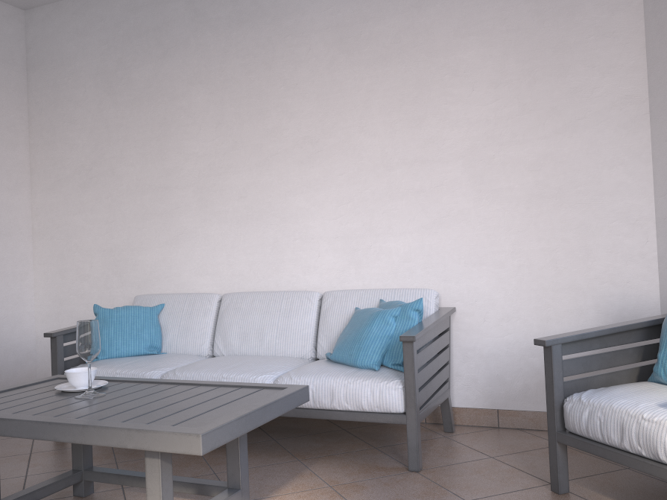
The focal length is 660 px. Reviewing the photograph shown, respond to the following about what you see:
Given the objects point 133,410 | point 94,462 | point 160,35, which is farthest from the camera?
point 160,35

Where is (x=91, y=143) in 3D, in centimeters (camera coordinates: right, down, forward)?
(-172, -76, 464)

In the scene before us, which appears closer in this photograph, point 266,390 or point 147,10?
point 266,390

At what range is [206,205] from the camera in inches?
168

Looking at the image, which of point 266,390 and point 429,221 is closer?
point 266,390

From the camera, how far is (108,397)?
96.2 inches

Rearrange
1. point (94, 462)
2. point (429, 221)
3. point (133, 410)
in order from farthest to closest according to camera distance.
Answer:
point (429, 221) > point (94, 462) > point (133, 410)

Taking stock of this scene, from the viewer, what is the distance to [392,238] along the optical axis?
3.78 meters

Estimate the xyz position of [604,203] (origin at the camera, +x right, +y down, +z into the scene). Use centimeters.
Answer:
(136, -24, 334)

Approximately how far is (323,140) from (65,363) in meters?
1.99

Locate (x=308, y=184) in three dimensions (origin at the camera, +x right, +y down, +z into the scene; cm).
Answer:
(-15, -40, 398)

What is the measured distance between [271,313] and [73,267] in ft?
5.85

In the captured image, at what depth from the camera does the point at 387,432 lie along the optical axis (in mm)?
3556

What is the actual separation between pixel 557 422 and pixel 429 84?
1.97 meters

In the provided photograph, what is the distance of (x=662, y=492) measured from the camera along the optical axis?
2.55 m

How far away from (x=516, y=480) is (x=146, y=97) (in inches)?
130

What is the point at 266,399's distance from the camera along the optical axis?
226 centimetres

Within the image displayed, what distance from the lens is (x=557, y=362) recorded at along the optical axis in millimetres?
2578

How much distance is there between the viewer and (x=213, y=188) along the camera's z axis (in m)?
4.25

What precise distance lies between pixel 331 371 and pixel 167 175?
1.98 metres

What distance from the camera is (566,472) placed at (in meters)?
2.58

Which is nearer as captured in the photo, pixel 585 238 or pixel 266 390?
pixel 266 390

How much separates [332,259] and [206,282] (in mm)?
895
